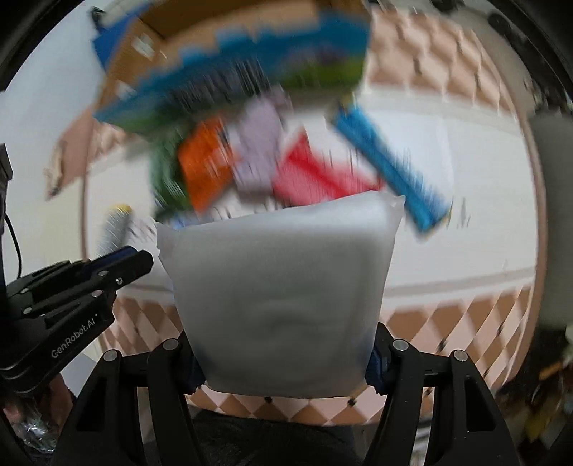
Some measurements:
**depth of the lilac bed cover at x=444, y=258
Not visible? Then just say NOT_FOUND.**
NOT_FOUND

**the depth at the spot at pixel x=390, y=289?**
9.6 inches

**is there a white pack here
True or false?**
True

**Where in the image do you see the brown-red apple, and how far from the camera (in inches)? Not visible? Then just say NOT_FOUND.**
NOT_FOUND

